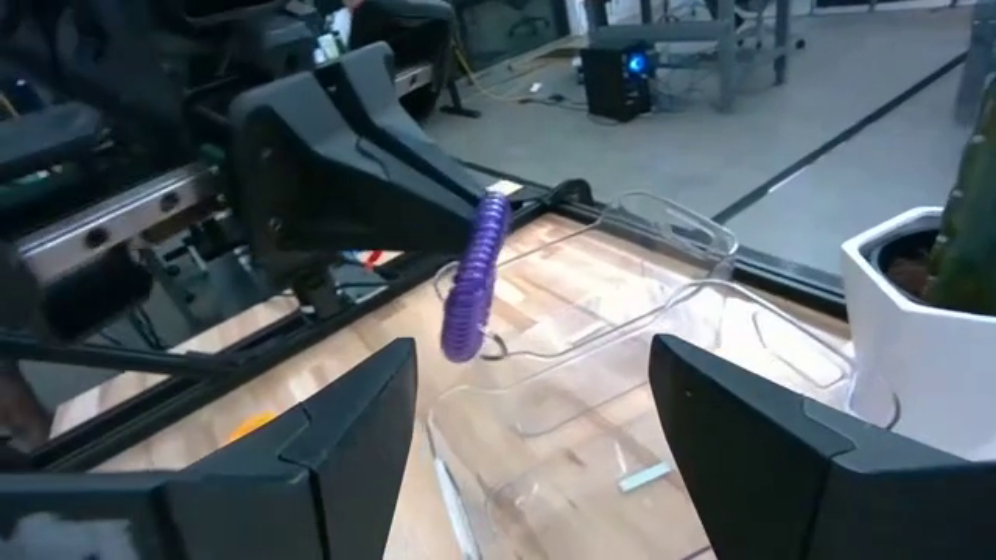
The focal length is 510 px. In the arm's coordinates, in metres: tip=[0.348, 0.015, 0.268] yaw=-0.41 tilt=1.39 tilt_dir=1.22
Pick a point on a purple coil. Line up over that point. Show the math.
Purple coil: pixel (472, 294)
Going straight down, the gripper lands: below the image
Error right in the image: about -0.016 m
Error up in the image: about 0.027 m
Image right, in the arm's axes = (cos(yaw), sin(yaw)) = (cos(-0.41), sin(-0.41)) = (0.917, -0.399)
Image up, in the arm's axes = (-sin(yaw), cos(yaw)) = (0.399, 0.917)
Move = error right * image right + error up * image up = -0.016 * (0.917, -0.399) + 0.027 * (0.399, 0.917) = (-0.004, 0.031) m
Target = tip + move = (0.348, 0.015) + (-0.004, 0.031) = (0.344, 0.046) m
Distance to move = sqrt((-0.004)^2 + 0.031^2) = 0.031 m
Already lined up (within 0.02 m)? 0.031 >= 0.02, so no
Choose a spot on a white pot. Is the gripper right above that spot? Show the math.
White pot: pixel (925, 347)
Going straight down, the gripper lands: below the image
Error right in the image: about 0.190 m
Error up in the image: about 0.139 m
Image right, in the arm's axes = (cos(yaw), sin(yaw)) = (cos(-0.41), sin(-0.41)) = (0.917, -0.399)
Image up, in the arm's axes = (-sin(yaw), cos(yaw)) = (0.399, 0.917)
Move = error right * image right + error up * image up = 0.190 * (0.917, -0.399) + 0.139 * (0.399, 0.917) = (0.230, 0.052) m
Target = tip + move = (0.348, 0.015) + (0.230, 0.052) = (0.578, 0.067) m
Distance to move = sqrt(0.230^2 + 0.052^2) = 0.236 m
Lined up (within 0.02 m)? 0.236 >= 0.02, so no
